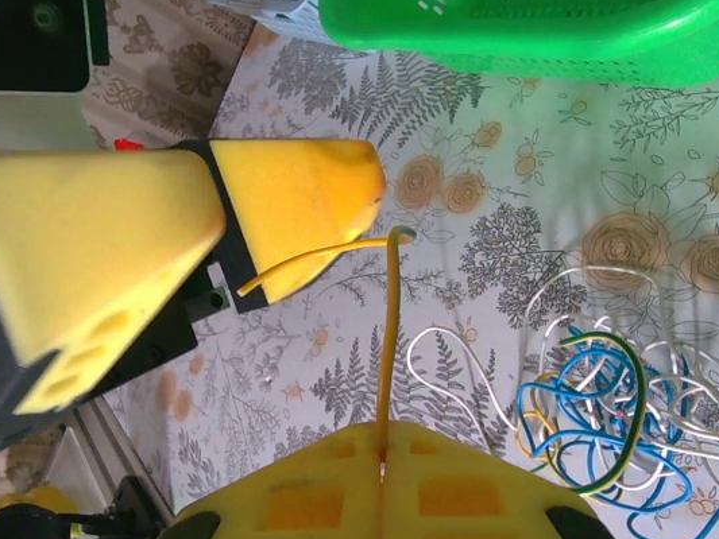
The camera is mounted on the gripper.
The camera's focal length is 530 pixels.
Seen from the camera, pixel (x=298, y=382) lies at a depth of 38.5 centimeters.
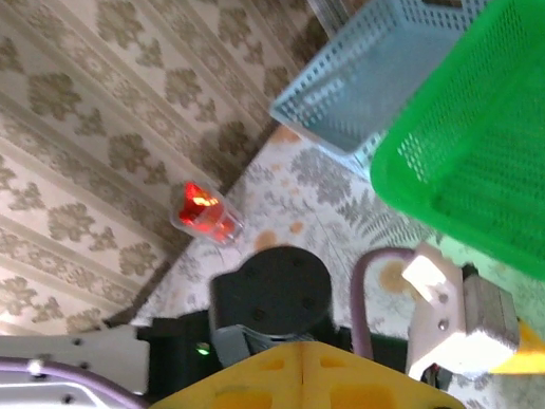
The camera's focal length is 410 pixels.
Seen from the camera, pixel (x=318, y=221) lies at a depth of 58.6 centimeters.
